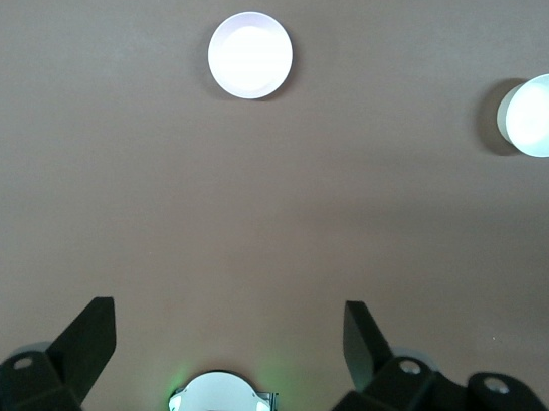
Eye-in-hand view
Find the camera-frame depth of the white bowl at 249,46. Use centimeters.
59.1 cm
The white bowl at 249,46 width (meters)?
0.124 m
